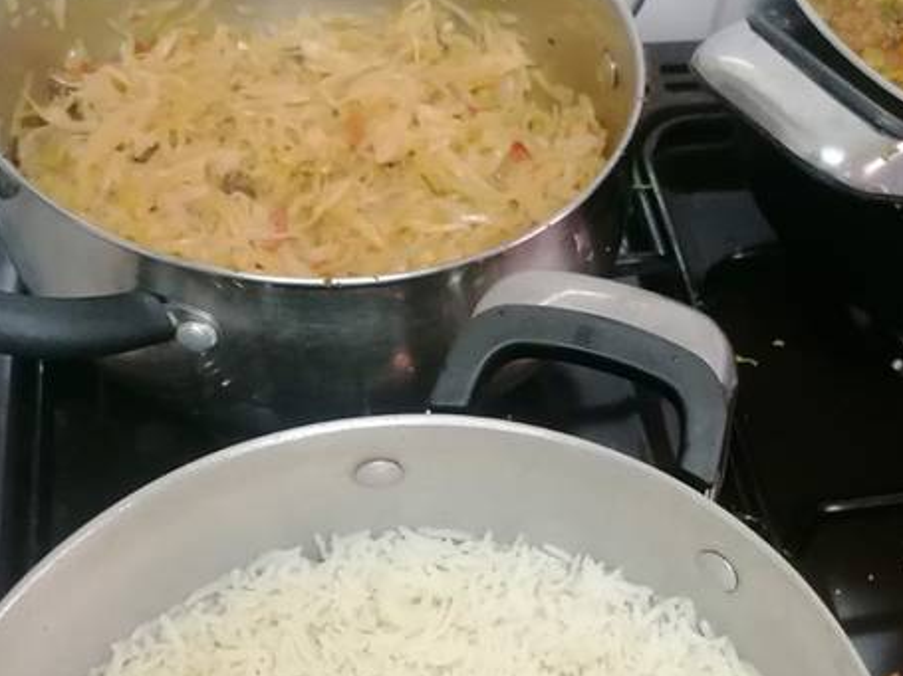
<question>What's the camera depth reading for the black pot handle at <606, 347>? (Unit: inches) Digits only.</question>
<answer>26.3</answer>
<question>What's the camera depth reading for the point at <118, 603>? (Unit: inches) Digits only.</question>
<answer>26.4</answer>
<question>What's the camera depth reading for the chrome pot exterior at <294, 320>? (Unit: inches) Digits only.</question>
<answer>27.1</answer>
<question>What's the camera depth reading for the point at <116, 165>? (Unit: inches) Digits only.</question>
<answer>30.4</answer>
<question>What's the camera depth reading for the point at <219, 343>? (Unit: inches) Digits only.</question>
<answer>27.6</answer>
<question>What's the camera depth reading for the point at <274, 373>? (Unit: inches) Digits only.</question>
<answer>27.9</answer>
